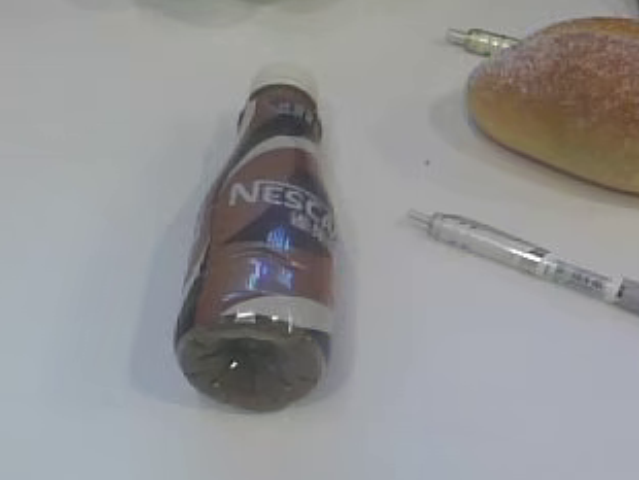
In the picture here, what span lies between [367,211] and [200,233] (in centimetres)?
9.8

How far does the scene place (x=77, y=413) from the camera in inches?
15.04

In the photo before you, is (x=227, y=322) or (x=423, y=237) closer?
(x=227, y=322)

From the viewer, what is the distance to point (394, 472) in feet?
1.219

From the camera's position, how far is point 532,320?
421 mm

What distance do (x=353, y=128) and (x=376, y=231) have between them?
0.221 ft

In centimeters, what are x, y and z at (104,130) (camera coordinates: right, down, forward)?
(-10.4, -5.3, 48.8)

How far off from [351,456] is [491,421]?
0.185 feet

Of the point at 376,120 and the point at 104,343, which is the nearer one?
the point at 104,343

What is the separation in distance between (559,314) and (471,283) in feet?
0.125

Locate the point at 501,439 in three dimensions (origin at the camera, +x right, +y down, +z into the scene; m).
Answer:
(0.069, 0.075, 0.383)

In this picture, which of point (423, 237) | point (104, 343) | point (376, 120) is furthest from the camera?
point (376, 120)

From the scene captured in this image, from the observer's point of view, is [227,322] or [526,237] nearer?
[227,322]

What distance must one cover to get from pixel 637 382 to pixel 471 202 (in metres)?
0.111

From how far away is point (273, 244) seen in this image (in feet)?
1.207

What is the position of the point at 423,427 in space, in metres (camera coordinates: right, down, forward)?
(0.040, 0.071, 0.385)

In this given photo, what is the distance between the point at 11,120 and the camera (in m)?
0.491

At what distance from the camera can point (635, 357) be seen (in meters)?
0.411

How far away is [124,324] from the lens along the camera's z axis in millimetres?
411

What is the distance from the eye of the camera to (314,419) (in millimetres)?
385

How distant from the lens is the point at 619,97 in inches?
17.09

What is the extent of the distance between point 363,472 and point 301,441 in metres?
0.026

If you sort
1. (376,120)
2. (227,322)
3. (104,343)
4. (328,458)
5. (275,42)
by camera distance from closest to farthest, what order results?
(227,322), (328,458), (104,343), (376,120), (275,42)
